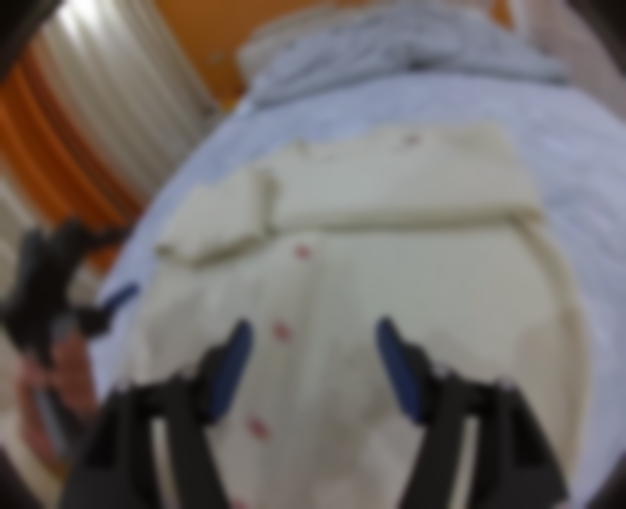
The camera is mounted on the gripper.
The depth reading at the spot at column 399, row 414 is 0.125 m.
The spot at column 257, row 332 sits 0.199 m from the camera.
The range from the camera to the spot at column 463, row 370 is 0.125 m.
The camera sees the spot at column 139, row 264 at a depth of 0.406 m.
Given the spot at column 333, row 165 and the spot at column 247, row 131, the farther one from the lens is the spot at column 247, row 131.
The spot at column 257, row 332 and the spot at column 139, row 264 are 0.379 m apart.
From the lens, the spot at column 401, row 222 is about 0.216 m away.
